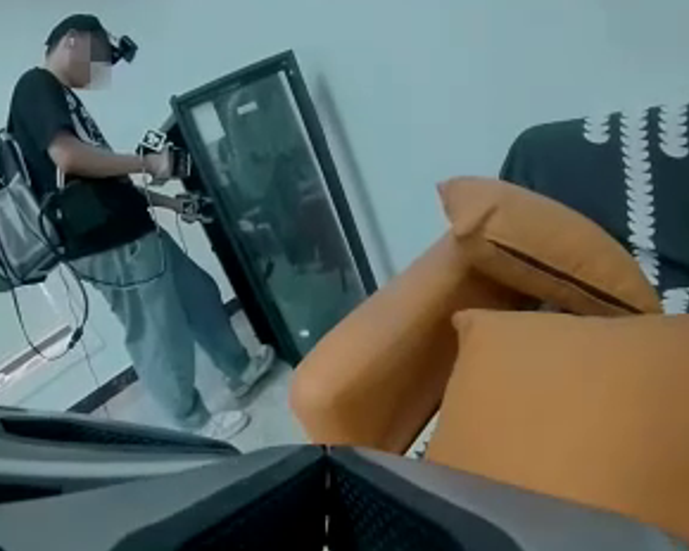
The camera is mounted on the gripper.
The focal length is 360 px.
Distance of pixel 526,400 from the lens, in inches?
About 11.0 in

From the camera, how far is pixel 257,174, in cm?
About 106.7 cm

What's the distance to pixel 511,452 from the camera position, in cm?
About 24.8 cm

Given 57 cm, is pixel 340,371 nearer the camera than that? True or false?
True

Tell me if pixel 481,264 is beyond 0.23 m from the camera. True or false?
True

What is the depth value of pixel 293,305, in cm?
About 124.5 cm

